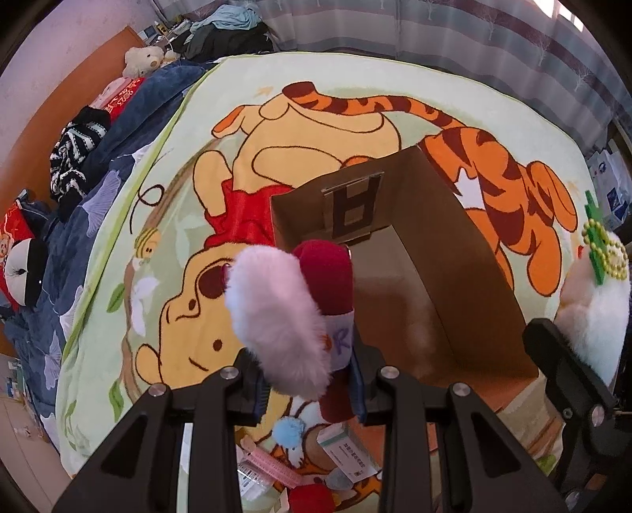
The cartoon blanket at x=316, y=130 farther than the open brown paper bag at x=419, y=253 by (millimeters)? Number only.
139

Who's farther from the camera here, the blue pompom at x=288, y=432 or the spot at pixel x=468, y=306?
blue pompom at x=288, y=432

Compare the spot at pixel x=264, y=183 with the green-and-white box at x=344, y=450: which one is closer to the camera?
green-and-white box at x=344, y=450

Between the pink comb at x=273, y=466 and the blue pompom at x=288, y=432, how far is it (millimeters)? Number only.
63

